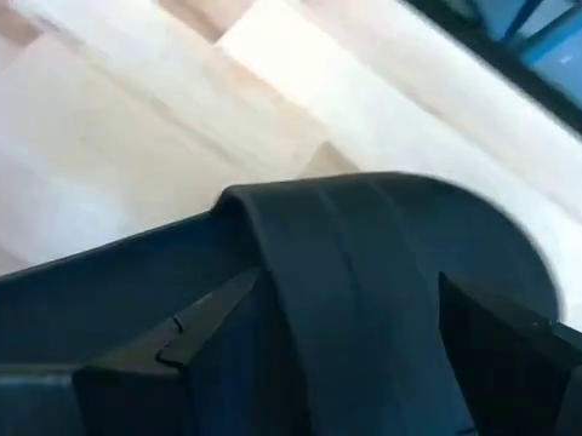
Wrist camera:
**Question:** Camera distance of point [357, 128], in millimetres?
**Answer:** About 209 mm

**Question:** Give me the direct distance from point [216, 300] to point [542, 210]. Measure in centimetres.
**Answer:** About 21.4 cm

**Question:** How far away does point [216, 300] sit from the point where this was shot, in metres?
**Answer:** About 0.084 m

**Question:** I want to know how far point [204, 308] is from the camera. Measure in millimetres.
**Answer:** About 80 mm

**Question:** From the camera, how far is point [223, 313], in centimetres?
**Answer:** About 7.7 cm

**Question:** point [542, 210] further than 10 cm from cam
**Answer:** Yes

